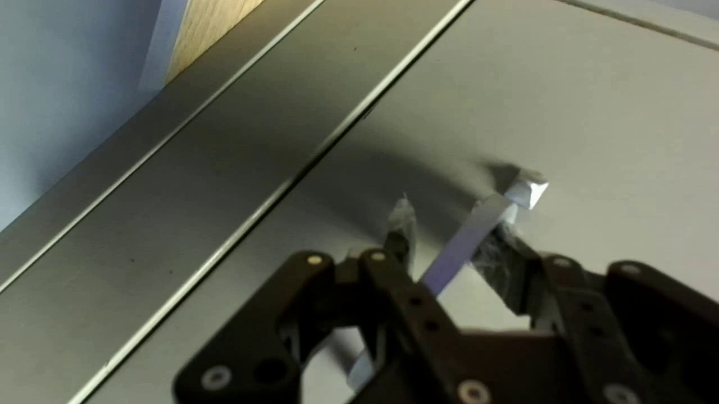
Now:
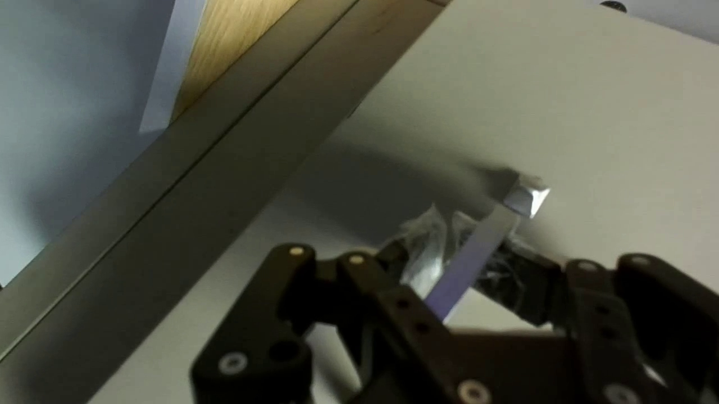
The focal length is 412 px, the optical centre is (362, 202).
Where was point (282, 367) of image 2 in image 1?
on the gripper
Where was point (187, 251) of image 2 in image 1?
[171, 210]
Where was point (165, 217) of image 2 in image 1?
[152, 176]
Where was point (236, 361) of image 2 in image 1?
on the gripper
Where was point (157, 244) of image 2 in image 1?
[140, 203]
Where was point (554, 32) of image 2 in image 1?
out of view
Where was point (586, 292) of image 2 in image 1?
on the gripper
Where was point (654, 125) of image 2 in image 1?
[698, 71]
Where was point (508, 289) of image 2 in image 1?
on the gripper
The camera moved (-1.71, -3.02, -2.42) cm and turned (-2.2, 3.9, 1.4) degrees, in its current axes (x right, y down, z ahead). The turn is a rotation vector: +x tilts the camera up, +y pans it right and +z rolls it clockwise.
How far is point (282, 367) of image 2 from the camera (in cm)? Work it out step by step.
Same point in image 1: it moves with the camera, so can't triangulate
Depth by eye ≈ 8.4 cm
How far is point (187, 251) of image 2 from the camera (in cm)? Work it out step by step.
Same point in image 1: (171, 210)
Lens distortion: small
Corrected for the turn = (171, 210) rotated by (2.2, -3.9, -1.4) degrees = (136, 199)
Shift in y = 199 - 251 = -52 px
Pixels from centre = 199 - 202 = -3 px
Depth = (focal length * move down - pixels from centre * move ahead) / shift = (412 * (-3.02) - (-3) * (-2.42)) / (-52) = (-1244.24 - 7.26) / (-52) = -1251.5 / (-52) = 24.1 cm
